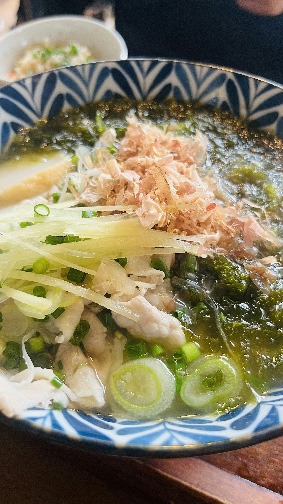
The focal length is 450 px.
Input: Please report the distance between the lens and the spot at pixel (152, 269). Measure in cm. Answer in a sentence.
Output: The spot at pixel (152, 269) appears at a camera distance of 20.4 centimetres.
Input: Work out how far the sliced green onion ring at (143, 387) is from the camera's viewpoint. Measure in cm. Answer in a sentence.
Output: In camera coordinates, the sliced green onion ring at (143, 387) has a depth of 18.6 centimetres.
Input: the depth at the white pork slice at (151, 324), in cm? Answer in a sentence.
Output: Relative to the camera, the white pork slice at (151, 324) sits at a depth of 19.2 centimetres.
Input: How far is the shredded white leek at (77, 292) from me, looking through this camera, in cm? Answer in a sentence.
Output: Relative to the camera, the shredded white leek at (77, 292) sits at a depth of 19.0 centimetres.
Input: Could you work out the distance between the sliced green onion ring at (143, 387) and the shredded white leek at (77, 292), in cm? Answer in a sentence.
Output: As the crow flies, the sliced green onion ring at (143, 387) to the shredded white leek at (77, 292) is 4.7 centimetres.
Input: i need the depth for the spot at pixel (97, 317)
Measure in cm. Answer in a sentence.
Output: As far as I can tell, the spot at pixel (97, 317) is 20.3 centimetres from the camera.
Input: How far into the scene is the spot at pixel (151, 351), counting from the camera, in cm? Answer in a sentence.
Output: The camera is separated from the spot at pixel (151, 351) by 19.9 centimetres.
